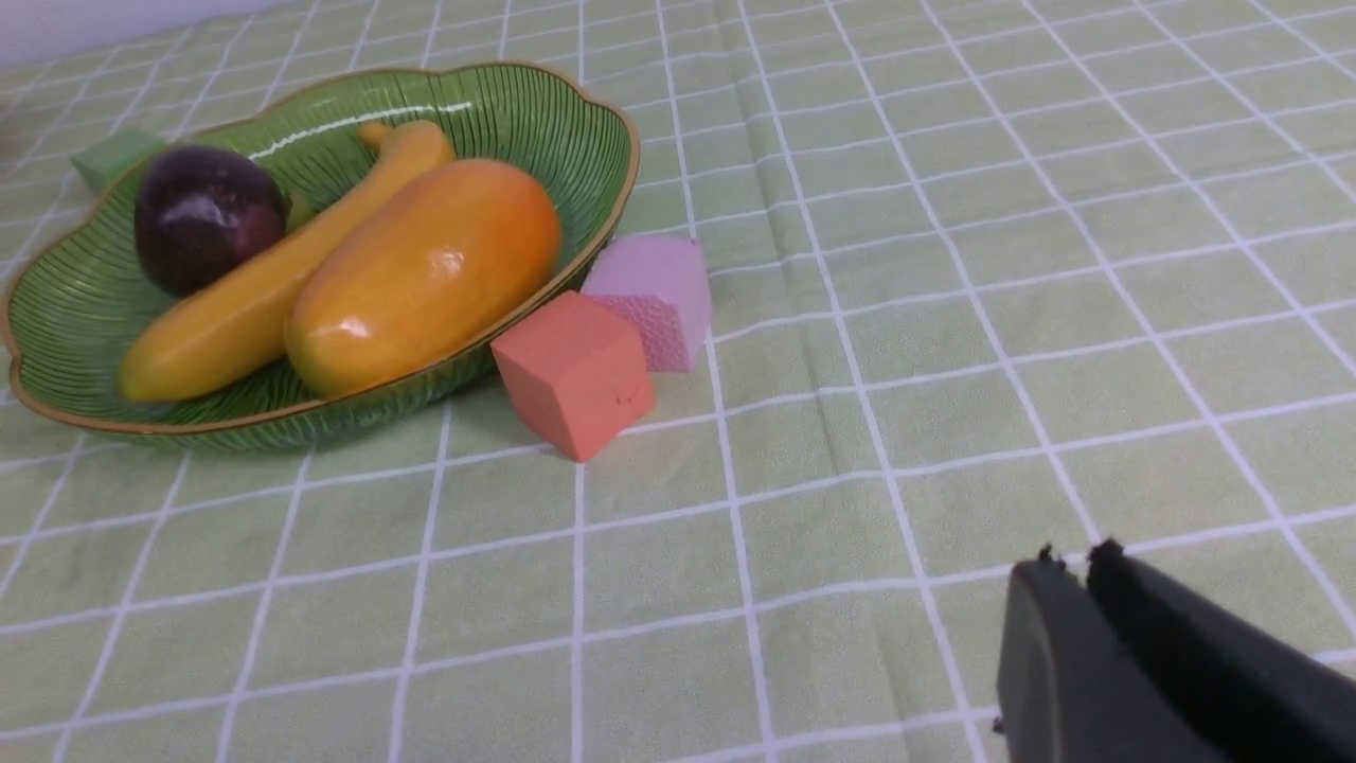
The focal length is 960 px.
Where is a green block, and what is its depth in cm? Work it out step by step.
Location: (110, 157)
Edges: (82, 178), (145, 132)
Size in the image = sqrt((145 - 82)^2 + (178 - 132)^2) = 78 px
Real size: about 3.7 cm
Depth = focal length * real size / size in the image = 960 * 3.7 / 78 = 45.5 cm
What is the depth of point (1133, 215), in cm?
36.1
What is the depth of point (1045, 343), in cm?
31.9
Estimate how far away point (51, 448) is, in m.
0.36
